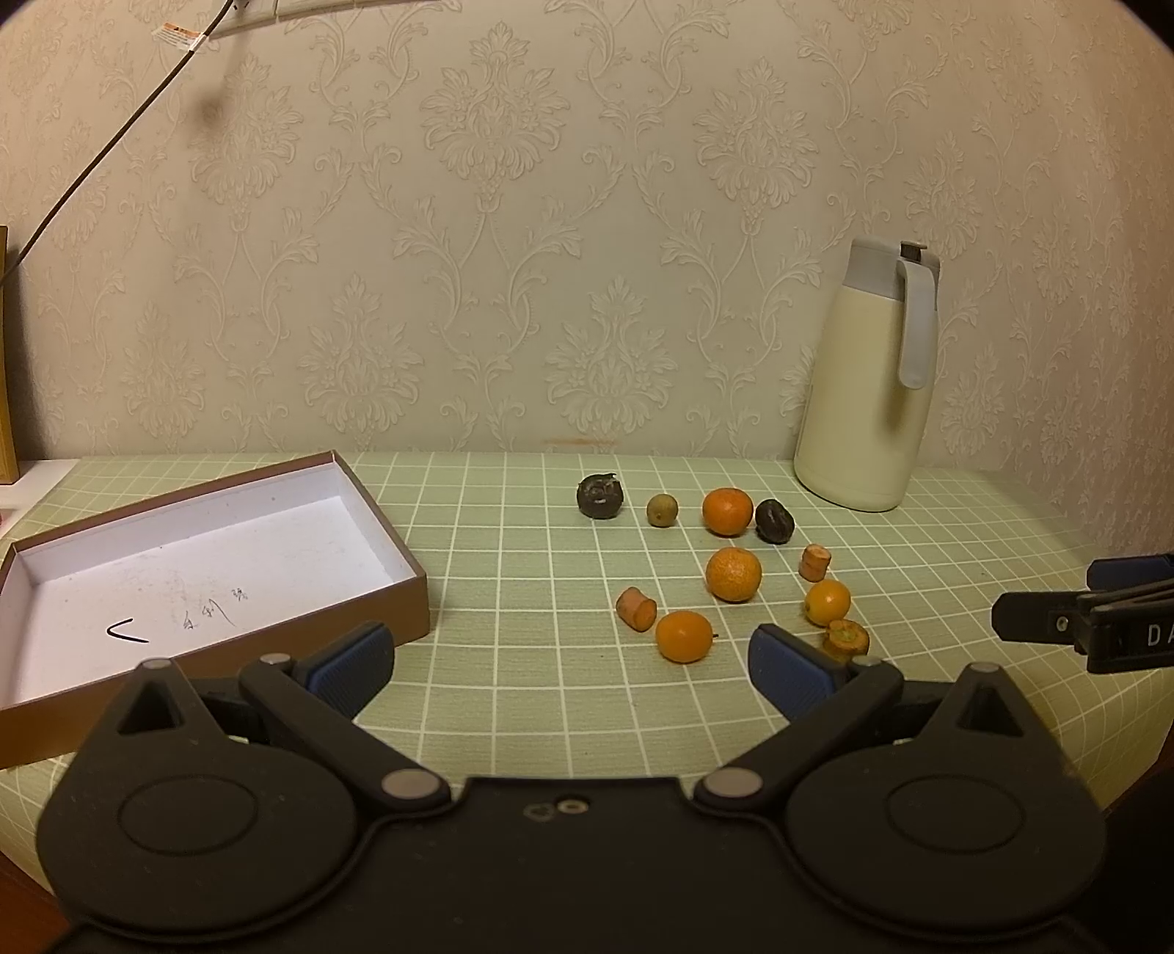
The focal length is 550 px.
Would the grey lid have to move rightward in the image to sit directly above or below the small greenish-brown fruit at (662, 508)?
No
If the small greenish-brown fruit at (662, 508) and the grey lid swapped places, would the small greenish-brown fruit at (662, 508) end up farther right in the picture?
Yes
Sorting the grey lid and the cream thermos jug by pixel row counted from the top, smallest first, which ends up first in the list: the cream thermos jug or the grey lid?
The grey lid
